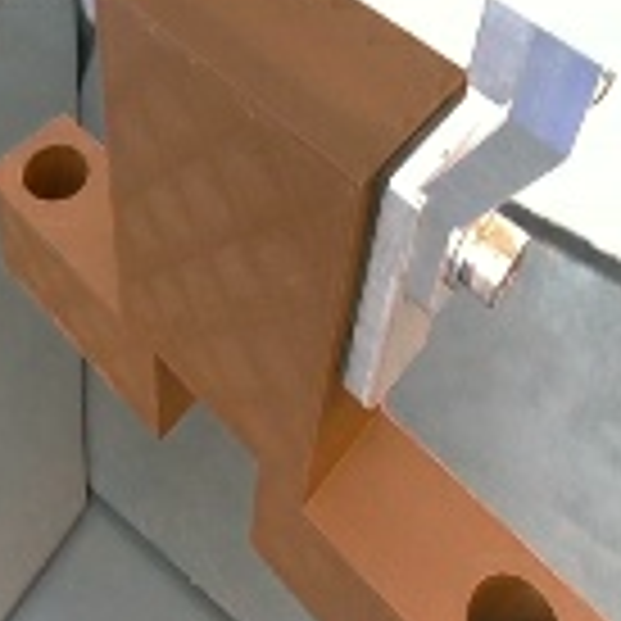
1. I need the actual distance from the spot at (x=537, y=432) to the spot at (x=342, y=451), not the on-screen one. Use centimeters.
20.2cm.
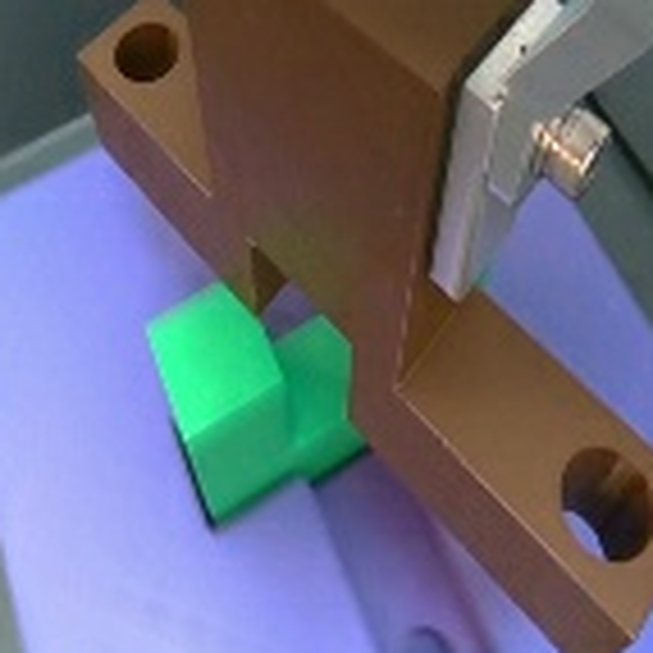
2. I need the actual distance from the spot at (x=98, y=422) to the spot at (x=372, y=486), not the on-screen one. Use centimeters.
9.9cm.
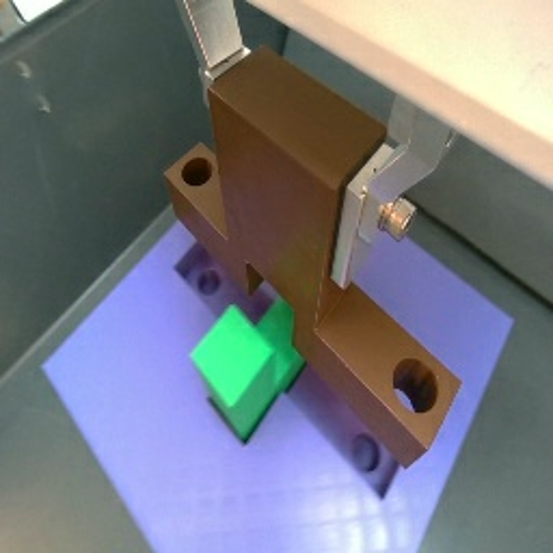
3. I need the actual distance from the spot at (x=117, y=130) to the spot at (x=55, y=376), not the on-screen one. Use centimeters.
16.0cm.
